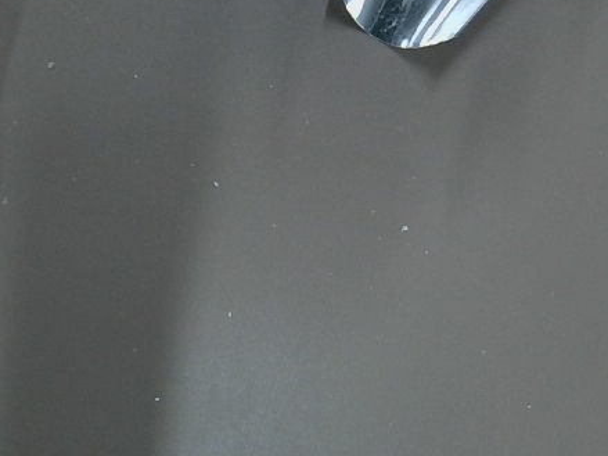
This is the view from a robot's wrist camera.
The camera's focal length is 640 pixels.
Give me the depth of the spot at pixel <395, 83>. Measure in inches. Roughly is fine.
13 in
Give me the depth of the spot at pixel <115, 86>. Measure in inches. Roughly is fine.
13 in
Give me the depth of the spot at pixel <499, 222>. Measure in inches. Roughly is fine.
13 in
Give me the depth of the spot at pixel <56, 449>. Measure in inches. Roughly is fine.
13 in
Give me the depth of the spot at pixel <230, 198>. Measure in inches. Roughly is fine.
13 in
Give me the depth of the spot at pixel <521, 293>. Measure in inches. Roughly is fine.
14 in
